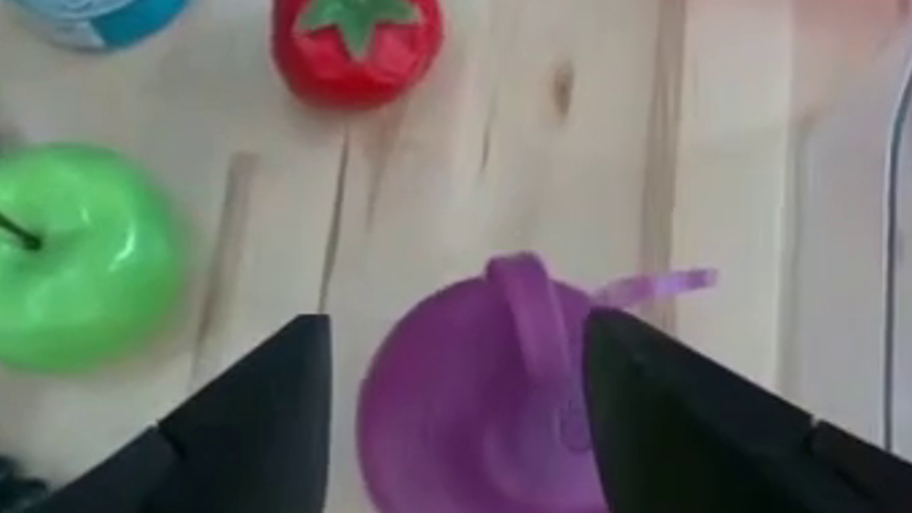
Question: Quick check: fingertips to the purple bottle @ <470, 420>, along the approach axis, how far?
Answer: 1.2 inches forward.

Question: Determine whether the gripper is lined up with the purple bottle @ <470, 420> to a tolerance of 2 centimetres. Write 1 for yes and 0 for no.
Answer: 0

